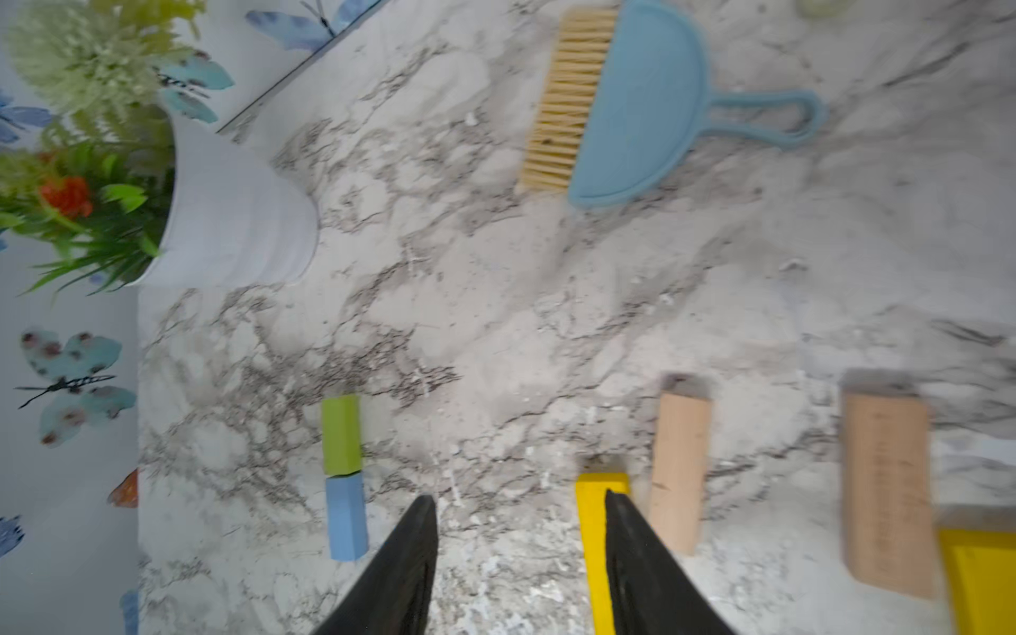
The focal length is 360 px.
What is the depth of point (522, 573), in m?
0.236
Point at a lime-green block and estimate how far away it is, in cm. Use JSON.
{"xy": [340, 411], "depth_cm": 29.8}
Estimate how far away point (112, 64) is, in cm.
21.7
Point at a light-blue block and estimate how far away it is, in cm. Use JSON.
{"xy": [344, 488], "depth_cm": 29.1}
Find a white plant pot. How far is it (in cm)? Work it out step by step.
Pixel: (241, 228)
Edge pixels: (171, 205), (317, 243)
Size in the image = sqrt((317 - 171)**2 + (243 - 205)**2) = 151 px
True size ~ 11.6 cm
Depth = focal length * true size / size in the image = 360 * 11.6 / 151 = 27.7 cm
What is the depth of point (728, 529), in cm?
18.8
